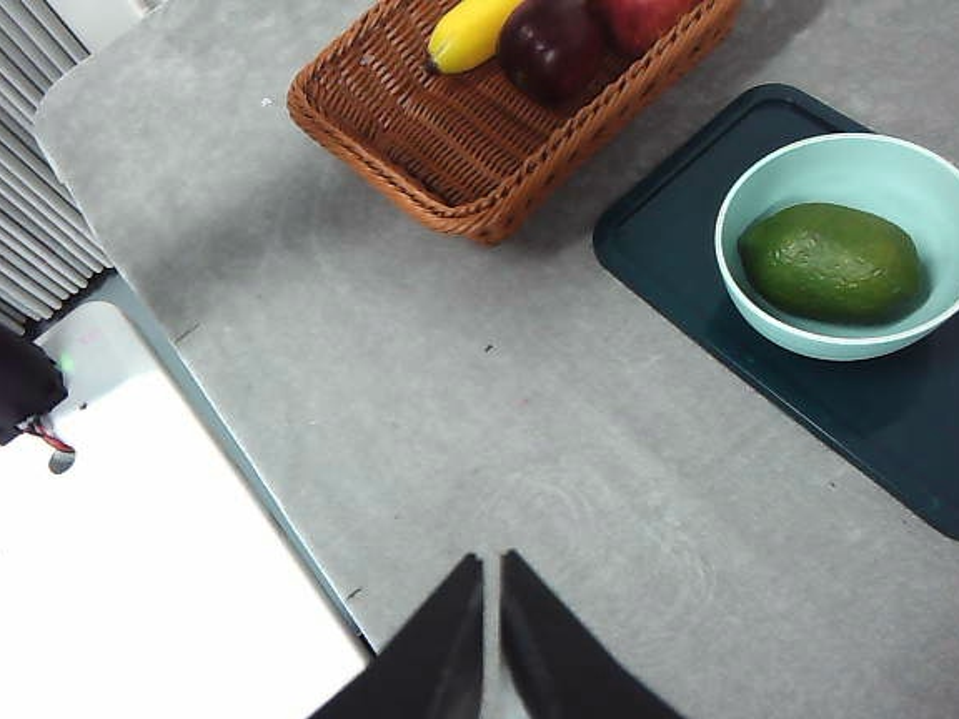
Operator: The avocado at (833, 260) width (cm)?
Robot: 5.7 cm
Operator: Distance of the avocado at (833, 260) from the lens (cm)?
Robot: 35.9 cm
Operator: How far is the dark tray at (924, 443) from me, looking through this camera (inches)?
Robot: 14.3 in
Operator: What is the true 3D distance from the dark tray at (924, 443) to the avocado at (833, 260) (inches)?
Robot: 3.9 in
